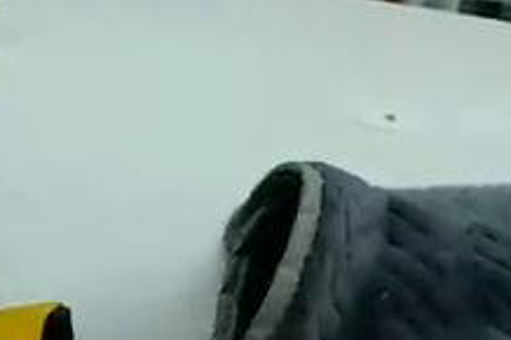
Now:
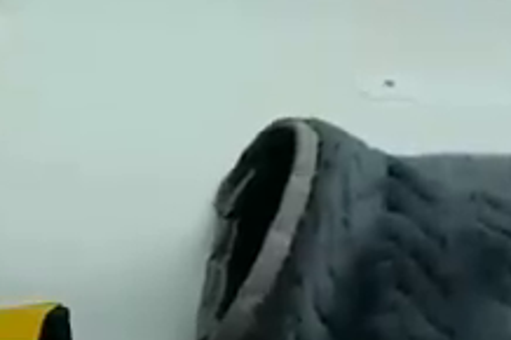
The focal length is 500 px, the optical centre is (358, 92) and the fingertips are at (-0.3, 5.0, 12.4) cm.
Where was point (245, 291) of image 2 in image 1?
[257, 323]
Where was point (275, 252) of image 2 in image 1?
[284, 286]
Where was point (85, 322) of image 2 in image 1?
out of view
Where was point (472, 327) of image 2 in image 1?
out of view
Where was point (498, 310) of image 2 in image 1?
[495, 337]
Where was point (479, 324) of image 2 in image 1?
out of view
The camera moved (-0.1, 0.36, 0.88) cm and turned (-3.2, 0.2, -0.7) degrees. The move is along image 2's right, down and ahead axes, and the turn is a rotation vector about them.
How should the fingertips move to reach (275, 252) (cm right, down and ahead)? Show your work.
Match in image 1: (284, 286)
Lens distortion: too large to triangulate
Depth: about 13.3 cm
Right of the camera: about -2.3 cm
Down from the camera: about 4.4 cm
Offset = (right, down, depth) - fingertips = (-2.3, 4.4, 13.3) - (-0.3, 5.0, 12.4) = (-2.0, -0.6, 0.9) cm
Would the fingertips close on that exact spot? maybe
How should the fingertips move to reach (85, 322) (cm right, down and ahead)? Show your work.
Match in image 1: out of view, so can't triangulate
Depth: about 15.2 cm
Right of the camera: about -10.2 cm
Down from the camera: about 8.6 cm
Offset = (right, down, depth) - fingertips = (-10.2, 8.6, 15.2) - (-0.3, 5.0, 12.4) = (-9.9, 3.6, 2.8) cm
Would the fingertips close on that exact spot? no
